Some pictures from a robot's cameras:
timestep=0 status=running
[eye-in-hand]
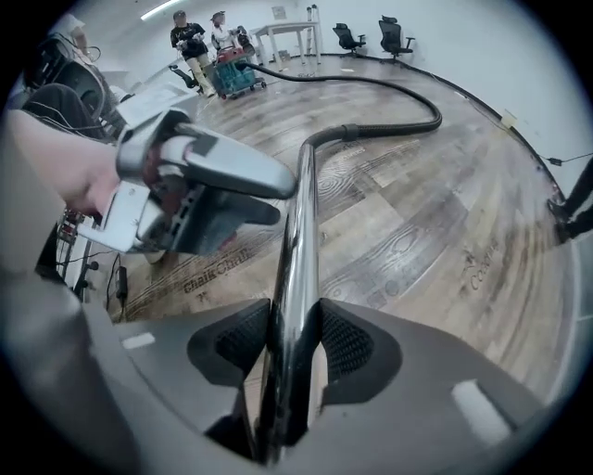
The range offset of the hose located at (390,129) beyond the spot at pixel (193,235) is 22.6 centimetres.
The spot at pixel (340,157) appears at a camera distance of 35.4 centimetres.
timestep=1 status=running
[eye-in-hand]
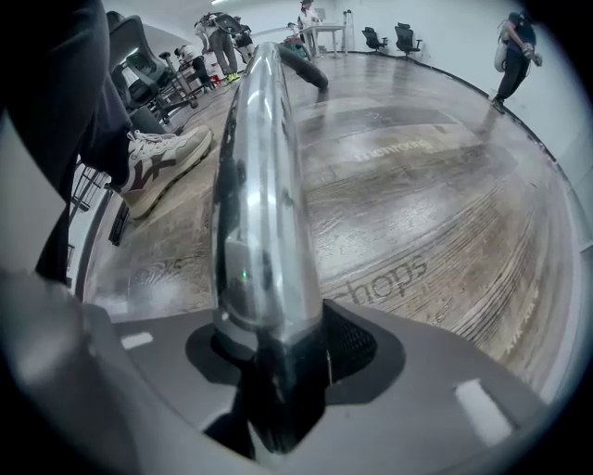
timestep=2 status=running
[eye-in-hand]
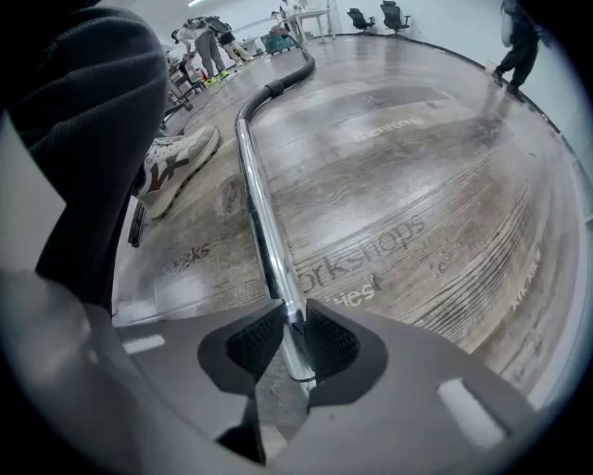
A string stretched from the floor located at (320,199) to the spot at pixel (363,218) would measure 5.2 centimetres.
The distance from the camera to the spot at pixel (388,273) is 11.3 centimetres.
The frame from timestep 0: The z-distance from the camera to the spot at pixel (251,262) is 27.5 centimetres.
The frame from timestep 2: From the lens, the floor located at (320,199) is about 15.7 centimetres away.
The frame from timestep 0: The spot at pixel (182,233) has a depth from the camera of 11.8 centimetres.
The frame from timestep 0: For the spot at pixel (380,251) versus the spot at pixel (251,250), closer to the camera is the spot at pixel (380,251).
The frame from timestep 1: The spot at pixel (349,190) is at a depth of 13.4 centimetres.
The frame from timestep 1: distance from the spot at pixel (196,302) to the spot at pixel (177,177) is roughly 27.9 centimetres
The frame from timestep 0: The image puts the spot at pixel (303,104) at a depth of 55.6 centimetres.
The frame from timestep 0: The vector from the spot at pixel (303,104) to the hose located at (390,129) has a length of 45.6 centimetres.
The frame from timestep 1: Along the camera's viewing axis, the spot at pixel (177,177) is 24.9 centimetres out.
